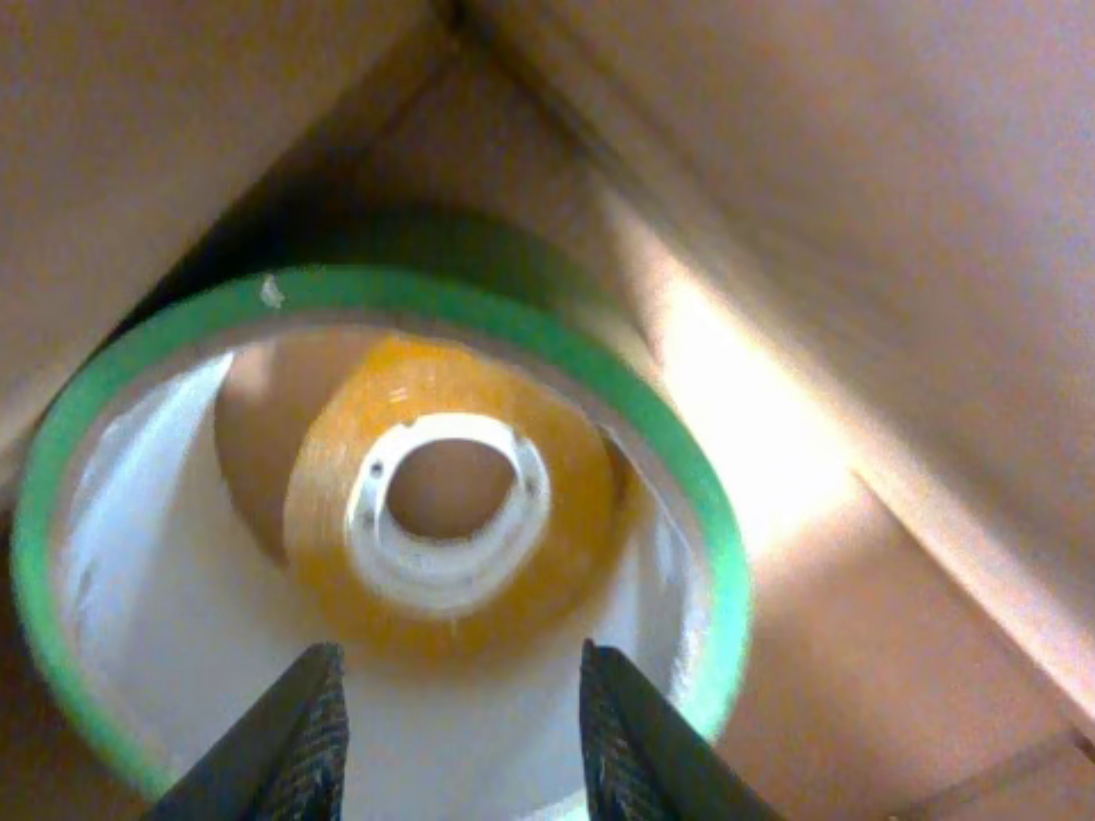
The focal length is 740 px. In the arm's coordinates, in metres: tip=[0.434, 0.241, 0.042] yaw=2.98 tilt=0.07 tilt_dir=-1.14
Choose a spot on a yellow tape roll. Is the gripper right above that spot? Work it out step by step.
Yellow tape roll: at (414, 379)
Where the gripper would land: (476, 502)
Offset right in the picture ~ -0.011 m
Offset up in the picture ~ 0.025 m
Picture right, in the arm's axes = (cos(yaw), sin(yaw)) = (cos(2.98), sin(2.98)) = (-0.987, 0.161)
Picture up, in the arm's axes = (-sin(yaw), cos(yaw)) = (-0.161, -0.987)
Move = offset right * picture right + offset up * picture up = -0.011 * (-0.987, 0.161) + 0.025 * (-0.161, -0.987) = (0.007, -0.026) m
Target = tip + move = (0.434, 0.241) + (0.007, -0.026) = (0.441, 0.215) m
Length of the move = sqrt(0.007**2 + (-0.026)**2) = 0.027 m
Lined up (within 0.02 m)? 0.027 >= 0.02, so no
